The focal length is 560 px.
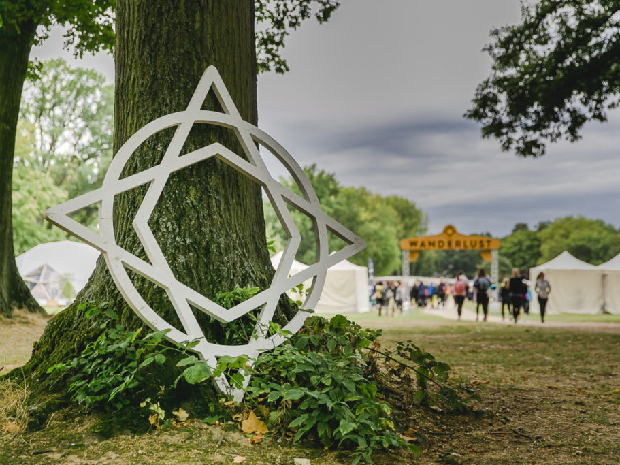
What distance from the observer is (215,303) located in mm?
3984

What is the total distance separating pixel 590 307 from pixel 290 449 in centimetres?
2841

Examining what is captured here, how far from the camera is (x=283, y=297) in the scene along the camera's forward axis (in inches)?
189

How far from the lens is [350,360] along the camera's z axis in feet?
13.8

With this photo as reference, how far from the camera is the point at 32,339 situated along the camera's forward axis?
315 inches

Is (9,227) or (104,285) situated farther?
(9,227)

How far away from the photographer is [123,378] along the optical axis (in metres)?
3.67

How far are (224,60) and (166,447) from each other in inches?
120

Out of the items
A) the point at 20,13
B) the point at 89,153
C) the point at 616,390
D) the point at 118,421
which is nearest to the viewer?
the point at 118,421

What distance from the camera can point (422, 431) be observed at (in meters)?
4.30

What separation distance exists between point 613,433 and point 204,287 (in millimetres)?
3471

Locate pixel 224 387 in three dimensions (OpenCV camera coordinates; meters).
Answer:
(-0.58, 1.05, 3.83)

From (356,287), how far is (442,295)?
8.59 meters

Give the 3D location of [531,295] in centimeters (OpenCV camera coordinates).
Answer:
(1116, 319, 2796)

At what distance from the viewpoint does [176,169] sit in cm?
403

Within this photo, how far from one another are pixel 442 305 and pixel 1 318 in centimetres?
3332

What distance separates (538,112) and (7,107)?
1244cm

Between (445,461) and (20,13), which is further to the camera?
(20,13)

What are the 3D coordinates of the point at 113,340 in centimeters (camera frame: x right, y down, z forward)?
(-136, 75, 391)

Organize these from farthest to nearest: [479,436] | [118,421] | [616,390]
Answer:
1. [616,390]
2. [479,436]
3. [118,421]

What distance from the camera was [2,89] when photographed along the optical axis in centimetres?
962

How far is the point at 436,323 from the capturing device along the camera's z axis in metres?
18.4

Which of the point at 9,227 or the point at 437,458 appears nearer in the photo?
the point at 437,458
